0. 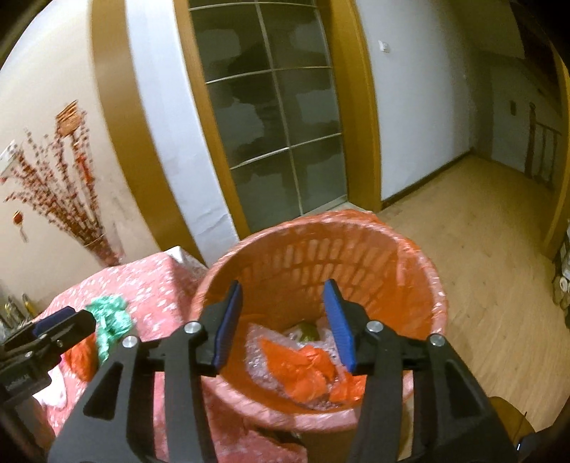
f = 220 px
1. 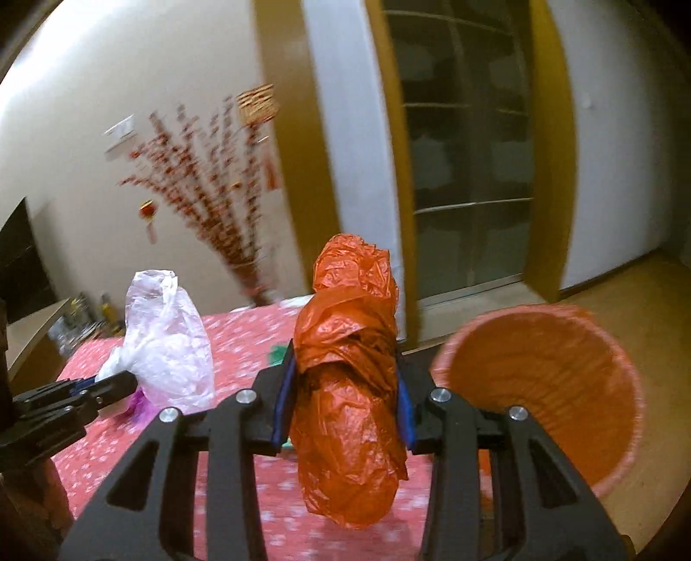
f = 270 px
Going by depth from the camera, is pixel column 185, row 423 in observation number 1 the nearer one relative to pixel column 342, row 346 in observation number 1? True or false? true
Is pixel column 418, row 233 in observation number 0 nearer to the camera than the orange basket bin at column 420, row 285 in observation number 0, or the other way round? the orange basket bin at column 420, row 285 in observation number 0
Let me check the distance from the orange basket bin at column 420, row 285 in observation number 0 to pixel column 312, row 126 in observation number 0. 4.5 feet
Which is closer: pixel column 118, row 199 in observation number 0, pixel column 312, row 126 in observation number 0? pixel column 118, row 199 in observation number 0
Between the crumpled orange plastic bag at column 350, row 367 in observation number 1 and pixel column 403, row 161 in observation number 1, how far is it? 2.8 feet
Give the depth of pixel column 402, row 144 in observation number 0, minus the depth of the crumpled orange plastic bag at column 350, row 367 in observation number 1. 4.3 feet
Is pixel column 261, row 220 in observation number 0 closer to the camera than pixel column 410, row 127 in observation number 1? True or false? false
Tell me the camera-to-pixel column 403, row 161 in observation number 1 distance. 2.7 feet
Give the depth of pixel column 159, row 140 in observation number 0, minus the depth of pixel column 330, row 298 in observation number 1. 1.9 feet
